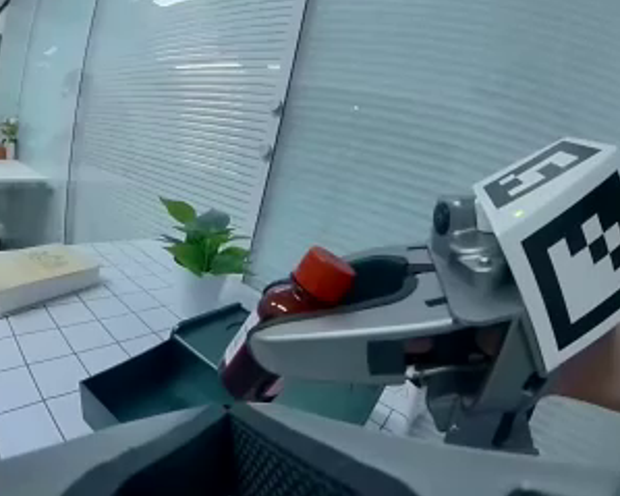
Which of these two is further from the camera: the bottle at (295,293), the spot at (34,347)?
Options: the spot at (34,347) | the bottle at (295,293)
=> the spot at (34,347)
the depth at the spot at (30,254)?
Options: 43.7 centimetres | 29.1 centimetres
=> 43.7 centimetres
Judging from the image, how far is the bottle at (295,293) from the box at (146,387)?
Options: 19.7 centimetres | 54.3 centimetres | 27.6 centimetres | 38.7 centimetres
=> 27.6 centimetres
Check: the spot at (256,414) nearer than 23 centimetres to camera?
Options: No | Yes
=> Yes
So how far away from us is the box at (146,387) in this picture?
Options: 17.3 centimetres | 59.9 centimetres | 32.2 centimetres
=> 32.2 centimetres
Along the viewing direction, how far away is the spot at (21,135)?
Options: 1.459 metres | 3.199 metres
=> 1.459 metres
